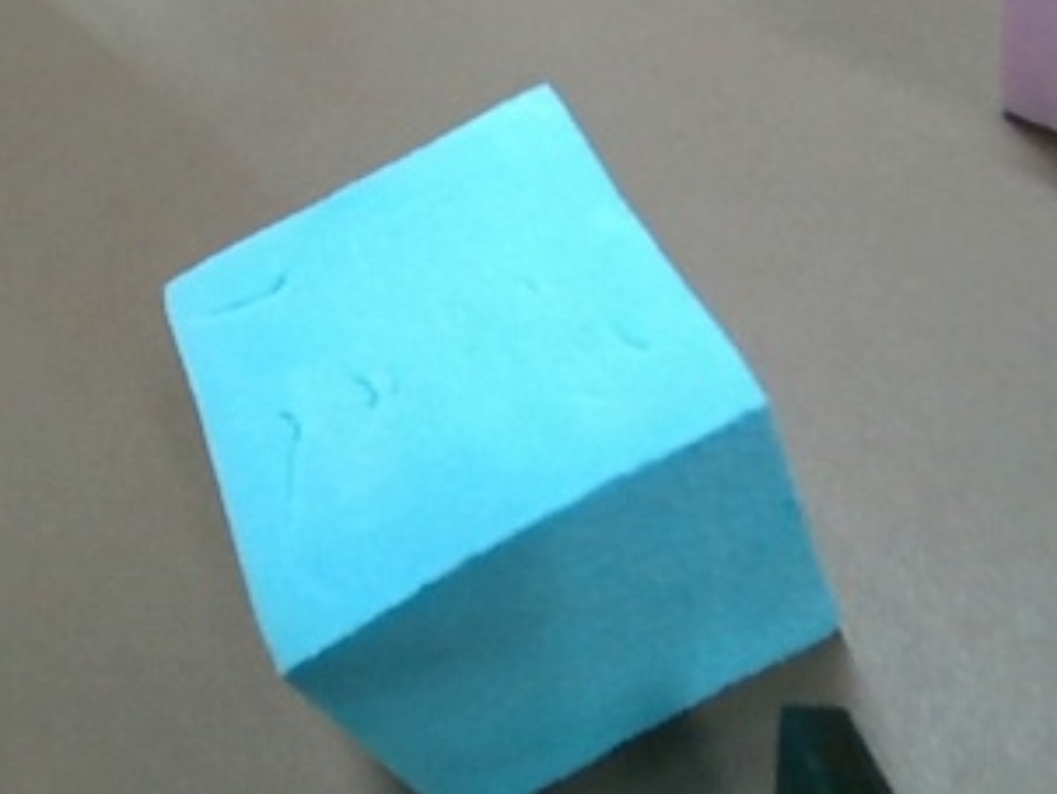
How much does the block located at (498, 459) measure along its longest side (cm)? 8.5 cm.
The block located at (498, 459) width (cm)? 6.0 cm.
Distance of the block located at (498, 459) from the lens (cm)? 15.0 cm.
